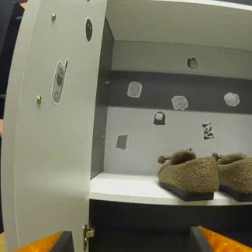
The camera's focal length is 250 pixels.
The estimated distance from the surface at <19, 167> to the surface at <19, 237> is 0.077 metres.
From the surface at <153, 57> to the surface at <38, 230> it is 0.634 metres.
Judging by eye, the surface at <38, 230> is 0.237 metres from the camera.
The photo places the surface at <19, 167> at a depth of 0.200 metres.
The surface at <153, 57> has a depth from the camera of 0.724 metres.
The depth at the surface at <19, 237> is 0.194 metres.
